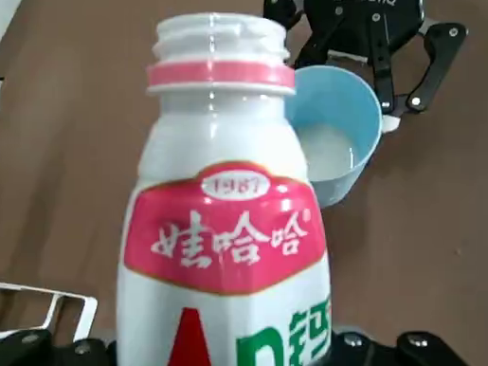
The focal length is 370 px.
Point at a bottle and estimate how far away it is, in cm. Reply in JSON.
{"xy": [224, 264], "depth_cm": 8.2}
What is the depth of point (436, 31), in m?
0.244
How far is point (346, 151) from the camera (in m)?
0.260
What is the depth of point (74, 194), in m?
0.304
